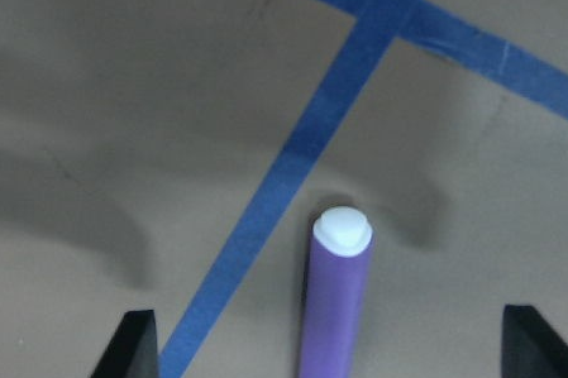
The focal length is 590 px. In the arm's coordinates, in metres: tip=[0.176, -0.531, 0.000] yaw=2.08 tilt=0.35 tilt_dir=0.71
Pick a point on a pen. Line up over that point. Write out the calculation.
Pen: pixel (330, 311)
Going straight down, the gripper lands at: (325, 317)
Offset right in the image ≈ 0.002 m
Offset up in the image ≈ 0.002 m
Image right, in the arm's axes = (cos(yaw), sin(yaw)) = (cos(2.08), sin(2.08)) = (-0.487, 0.873)
Image up, in the arm's axes = (-sin(yaw), cos(yaw)) = (-0.873, -0.487)
Move = offset right * image right + offset up * image up = 0.002 * (-0.487, 0.873) + 0.002 * (-0.873, -0.487) = (-0.003, 0.001) m
Goal = tip + move = (0.176, -0.531) + (-0.003, 0.001) = (0.173, -0.530) m
Length of the move = sqrt((-0.003)^2 + 0.001^2) = 0.003 m
Lined up already (within 0.02 m)? 0.003 < 0.02, so yes
